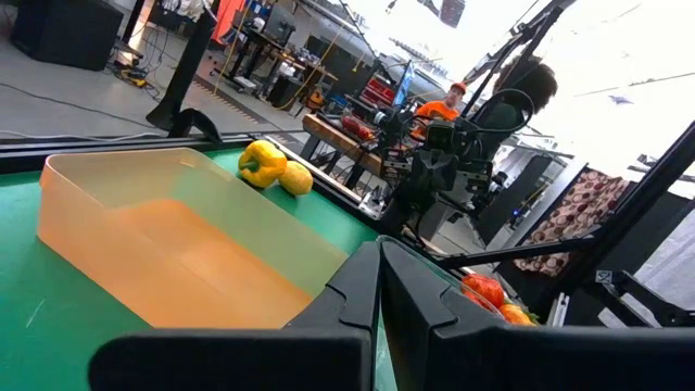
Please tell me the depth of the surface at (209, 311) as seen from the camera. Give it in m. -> Roughly 0.247 m.
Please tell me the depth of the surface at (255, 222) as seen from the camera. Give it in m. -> Roughly 0.421 m.
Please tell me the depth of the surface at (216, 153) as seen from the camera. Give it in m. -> Roughly 0.643 m.
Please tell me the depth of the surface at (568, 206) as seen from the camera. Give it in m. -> Roughly 4.229 m.
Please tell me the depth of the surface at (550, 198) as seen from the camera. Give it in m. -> Roughly 4.443 m.
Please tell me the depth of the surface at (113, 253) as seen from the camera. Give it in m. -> Roughly 0.260 m.
